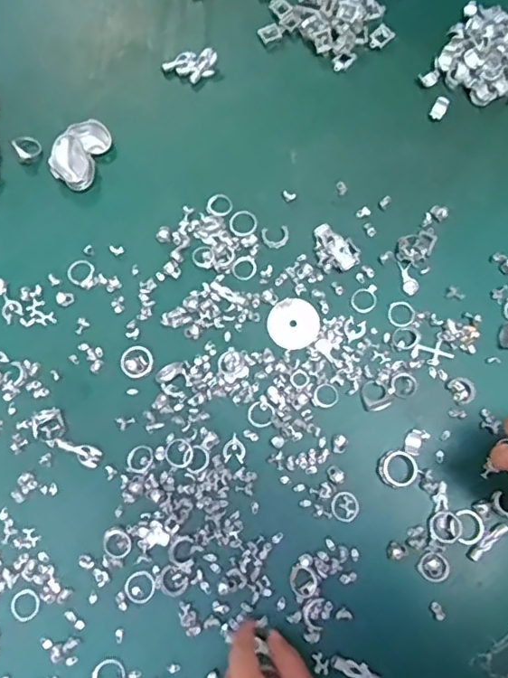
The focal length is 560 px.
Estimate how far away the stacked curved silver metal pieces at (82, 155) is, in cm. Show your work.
Edge pixels: (95, 119), (63, 184)
True size ~ 6.6 cm
Apparent size = sqrt((95 - 63)**2 + (184 - 119)**2) = 72 px
Distance = focal length * true size / apparent size = 560 * 6.6 / 72 = 51.3 cm
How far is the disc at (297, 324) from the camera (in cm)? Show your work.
Edge pixels: (266, 324), (321, 324)
True size ~ 4.6 cm
Apparent size = 321 - 266 = 55 px
Distance = focal length * true size / apparent size = 560 * 4.6 / 55 = 46.8 cm
